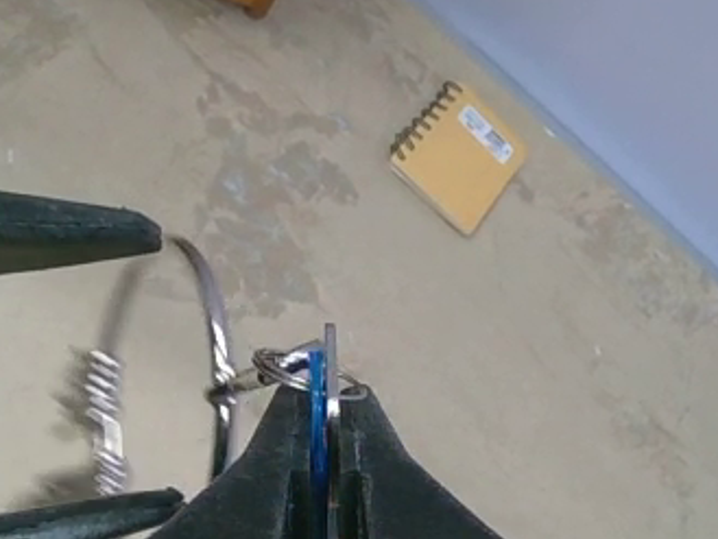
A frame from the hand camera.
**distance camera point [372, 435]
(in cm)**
11.4

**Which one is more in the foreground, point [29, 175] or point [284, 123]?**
point [29, 175]

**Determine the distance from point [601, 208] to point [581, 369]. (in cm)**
14.7

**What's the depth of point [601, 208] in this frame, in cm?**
70.9

